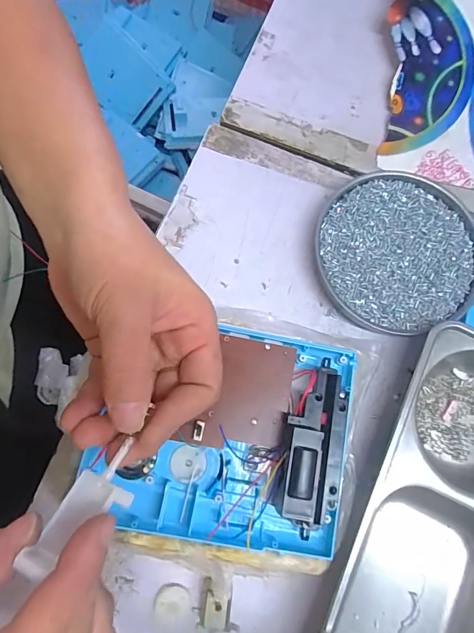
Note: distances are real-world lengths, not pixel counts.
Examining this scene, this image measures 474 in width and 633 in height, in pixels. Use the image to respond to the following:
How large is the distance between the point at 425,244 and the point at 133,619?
1.139 ft

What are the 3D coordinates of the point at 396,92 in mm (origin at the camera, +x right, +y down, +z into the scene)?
(146, -206, 364)

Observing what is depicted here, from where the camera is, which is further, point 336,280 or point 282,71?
point 282,71

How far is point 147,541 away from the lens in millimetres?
249

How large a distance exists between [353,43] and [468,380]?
0.332m

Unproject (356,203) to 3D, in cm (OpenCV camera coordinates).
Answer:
(9.9, -9.4, 33.3)

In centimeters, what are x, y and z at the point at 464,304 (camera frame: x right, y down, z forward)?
(18.0, -0.9, 31.2)

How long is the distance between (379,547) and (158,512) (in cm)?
15.8

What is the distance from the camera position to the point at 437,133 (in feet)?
1.172

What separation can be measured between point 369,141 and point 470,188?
0.324ft

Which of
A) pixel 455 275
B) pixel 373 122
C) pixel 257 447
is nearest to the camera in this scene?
pixel 257 447

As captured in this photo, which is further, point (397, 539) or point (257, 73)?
point (257, 73)

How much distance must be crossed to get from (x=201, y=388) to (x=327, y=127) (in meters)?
0.279

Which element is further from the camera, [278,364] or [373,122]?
[373,122]

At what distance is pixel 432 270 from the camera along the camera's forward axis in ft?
1.070

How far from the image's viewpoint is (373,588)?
28.1 centimetres

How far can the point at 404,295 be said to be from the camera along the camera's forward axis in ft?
1.060

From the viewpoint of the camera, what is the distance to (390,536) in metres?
0.287

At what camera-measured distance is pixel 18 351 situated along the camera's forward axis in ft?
1.118

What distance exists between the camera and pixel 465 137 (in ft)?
1.163

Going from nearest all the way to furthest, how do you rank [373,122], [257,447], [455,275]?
[257,447] → [455,275] → [373,122]

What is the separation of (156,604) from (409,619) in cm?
17.3

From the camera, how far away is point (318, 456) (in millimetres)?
237
